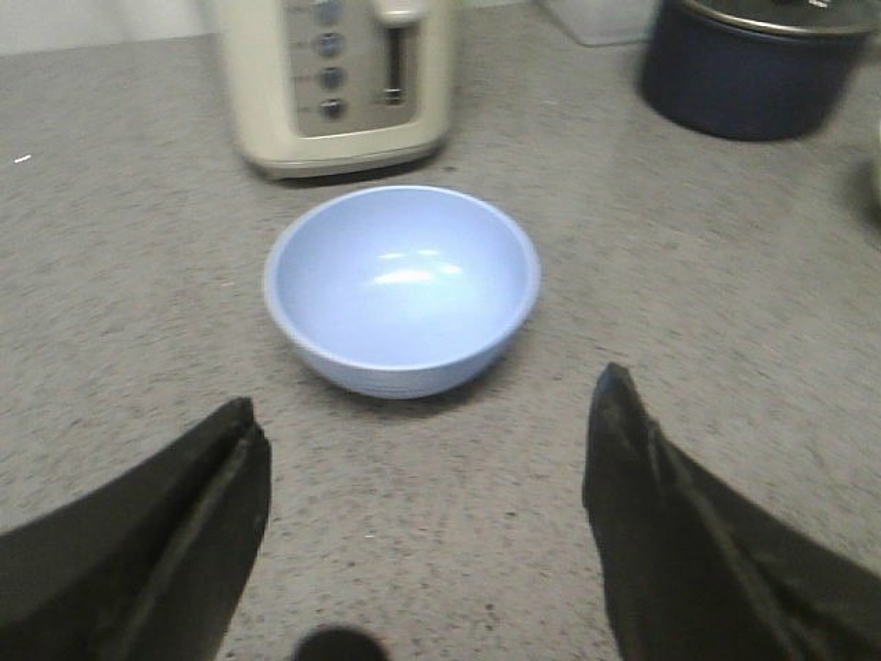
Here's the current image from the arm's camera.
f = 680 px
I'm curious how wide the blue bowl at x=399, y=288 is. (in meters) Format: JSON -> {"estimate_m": 0.132}
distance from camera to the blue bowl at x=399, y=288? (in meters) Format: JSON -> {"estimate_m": 0.395}
